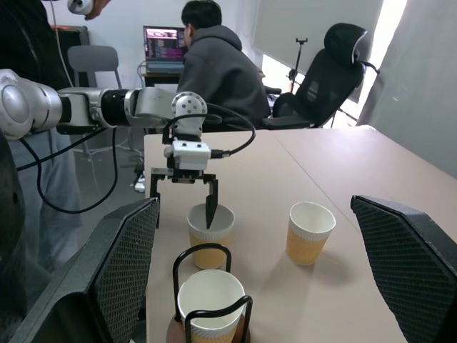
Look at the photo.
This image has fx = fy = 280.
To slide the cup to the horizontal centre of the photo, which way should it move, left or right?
left
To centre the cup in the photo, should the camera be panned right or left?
right
